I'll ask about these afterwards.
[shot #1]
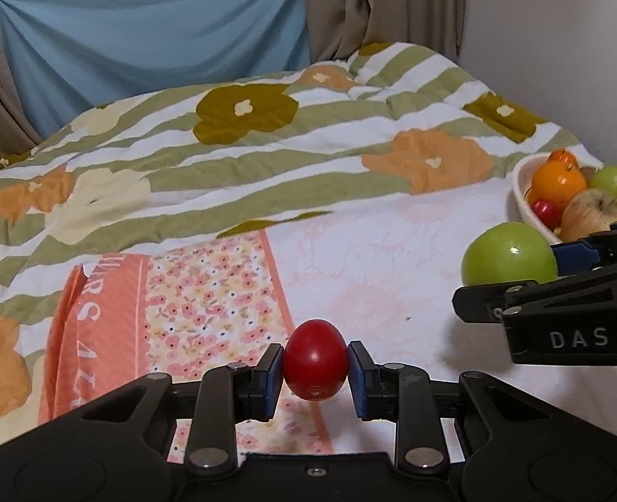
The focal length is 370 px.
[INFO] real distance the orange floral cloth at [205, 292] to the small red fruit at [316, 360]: 0.16 meters
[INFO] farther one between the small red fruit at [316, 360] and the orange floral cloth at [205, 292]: the orange floral cloth
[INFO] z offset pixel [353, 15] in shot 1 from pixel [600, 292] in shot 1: 0.93 meters
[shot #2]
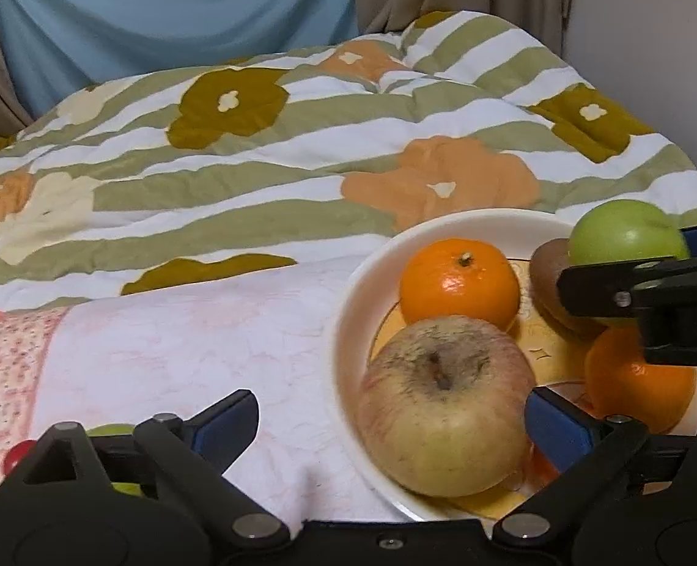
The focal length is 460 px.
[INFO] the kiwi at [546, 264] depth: 0.23 meters
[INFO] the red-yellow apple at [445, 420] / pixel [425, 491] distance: 0.03 meters
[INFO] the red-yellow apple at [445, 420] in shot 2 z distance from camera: 0.15 meters
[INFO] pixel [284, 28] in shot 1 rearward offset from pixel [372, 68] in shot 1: 0.18 meters
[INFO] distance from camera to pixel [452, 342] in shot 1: 0.23 meters
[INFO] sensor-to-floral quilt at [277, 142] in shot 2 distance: 0.74 meters
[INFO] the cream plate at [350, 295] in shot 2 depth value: 0.24 meters
